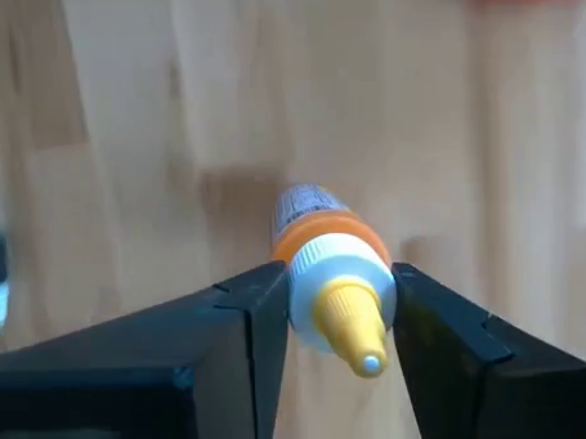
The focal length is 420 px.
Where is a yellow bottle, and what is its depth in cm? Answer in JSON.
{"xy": [331, 250], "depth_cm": 9.9}
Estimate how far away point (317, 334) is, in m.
0.096
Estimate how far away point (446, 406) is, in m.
0.071
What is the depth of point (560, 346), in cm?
23.1
